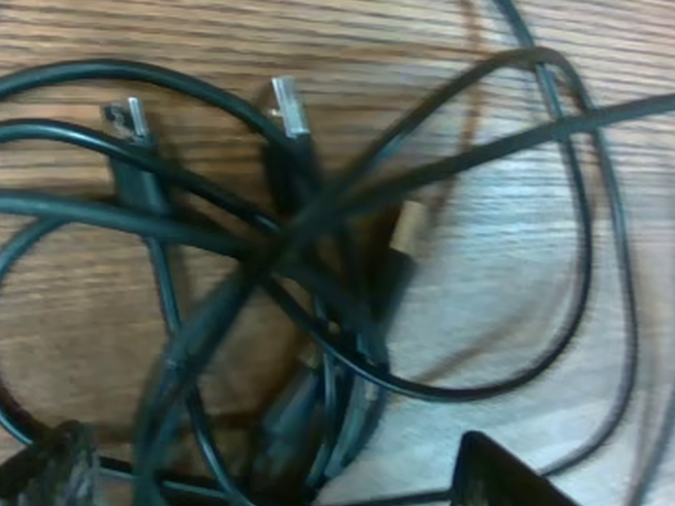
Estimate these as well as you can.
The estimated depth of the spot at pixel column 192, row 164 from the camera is 128 millimetres.
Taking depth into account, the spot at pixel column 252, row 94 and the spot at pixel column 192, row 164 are 20 millimetres apart.
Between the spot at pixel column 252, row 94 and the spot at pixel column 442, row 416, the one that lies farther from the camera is the spot at pixel column 442, row 416.
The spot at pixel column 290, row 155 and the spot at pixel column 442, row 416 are 94 millimetres apart.
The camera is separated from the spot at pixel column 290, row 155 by 135 millimetres.
